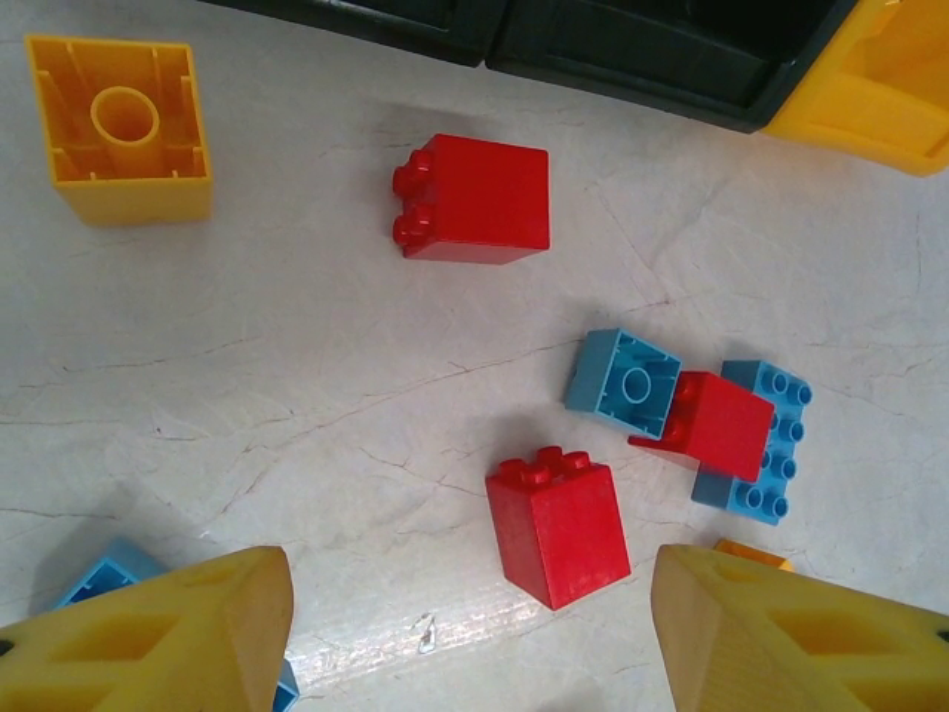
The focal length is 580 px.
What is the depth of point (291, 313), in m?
0.181
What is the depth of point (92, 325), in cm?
15.9
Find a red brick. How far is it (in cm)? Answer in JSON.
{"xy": [475, 196], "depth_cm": 17.3}
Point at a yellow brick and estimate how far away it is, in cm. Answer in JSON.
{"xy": [120, 129], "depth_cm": 13.4}
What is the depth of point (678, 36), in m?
0.192
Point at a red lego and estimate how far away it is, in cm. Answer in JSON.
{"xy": [559, 522], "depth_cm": 18.2}
